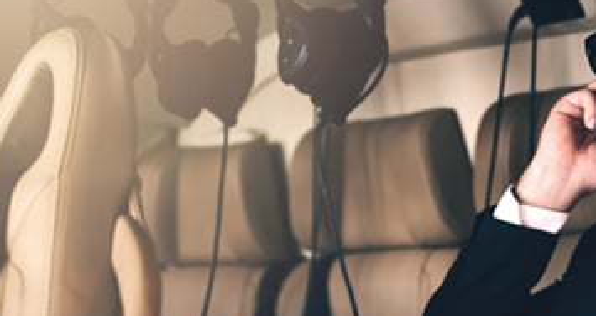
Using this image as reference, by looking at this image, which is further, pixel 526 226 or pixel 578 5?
pixel 578 5

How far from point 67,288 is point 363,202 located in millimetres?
1471

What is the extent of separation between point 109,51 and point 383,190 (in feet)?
4.25

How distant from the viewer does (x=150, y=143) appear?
3621 millimetres

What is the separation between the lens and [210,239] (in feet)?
10.9

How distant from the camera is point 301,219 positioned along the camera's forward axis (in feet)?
10.2

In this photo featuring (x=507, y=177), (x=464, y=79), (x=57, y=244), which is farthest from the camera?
(x=464, y=79)

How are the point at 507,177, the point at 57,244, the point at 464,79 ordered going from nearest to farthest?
the point at 57,244 → the point at 507,177 → the point at 464,79

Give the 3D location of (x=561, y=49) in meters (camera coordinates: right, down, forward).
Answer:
(0.61, -0.25, 2.71)

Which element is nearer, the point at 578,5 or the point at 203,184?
the point at 578,5

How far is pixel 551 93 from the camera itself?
256 cm

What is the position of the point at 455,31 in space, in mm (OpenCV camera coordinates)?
(394, -317, 2934)

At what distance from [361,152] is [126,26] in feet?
2.30

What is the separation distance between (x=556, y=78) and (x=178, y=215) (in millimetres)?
1215

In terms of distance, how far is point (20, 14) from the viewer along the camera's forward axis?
2839mm

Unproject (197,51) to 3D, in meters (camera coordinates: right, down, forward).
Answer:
(-0.16, -0.18, 1.98)

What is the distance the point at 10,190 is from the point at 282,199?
5.74 feet

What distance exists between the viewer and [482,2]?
2.84 m

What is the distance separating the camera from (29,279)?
1.55 metres

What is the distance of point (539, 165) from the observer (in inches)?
69.3

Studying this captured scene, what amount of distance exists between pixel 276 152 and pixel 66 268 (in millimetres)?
1906

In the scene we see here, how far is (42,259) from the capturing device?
60.9 inches

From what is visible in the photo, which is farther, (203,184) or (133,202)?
(203,184)
